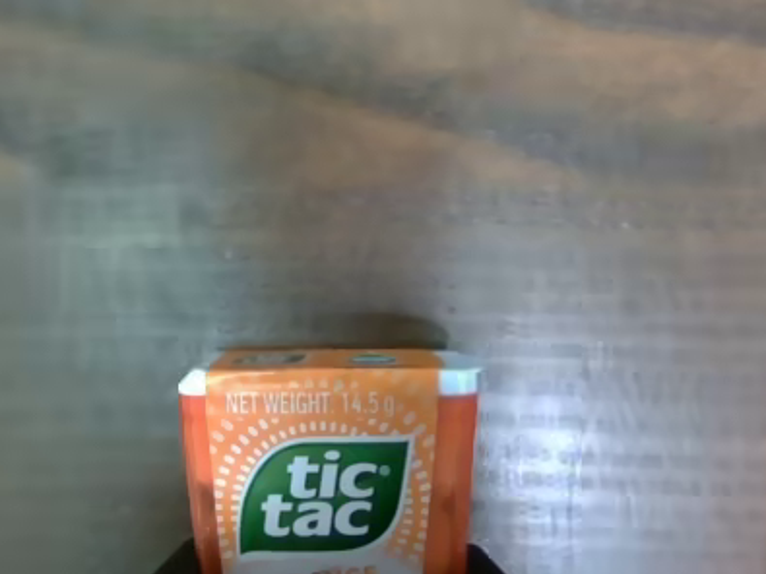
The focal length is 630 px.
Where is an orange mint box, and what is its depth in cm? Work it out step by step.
Position in the image: (326, 429)
Endpoints: (194, 523), (468, 523)
Size in the image = 468 - 194 = 274 px
Physical size ~ 3.5 cm
Depth = focal length * physical size / size in the image = 630 * 3.5 / 274 = 8.0 cm
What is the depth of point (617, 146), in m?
0.09
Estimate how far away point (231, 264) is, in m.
0.09
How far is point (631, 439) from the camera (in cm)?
9.9
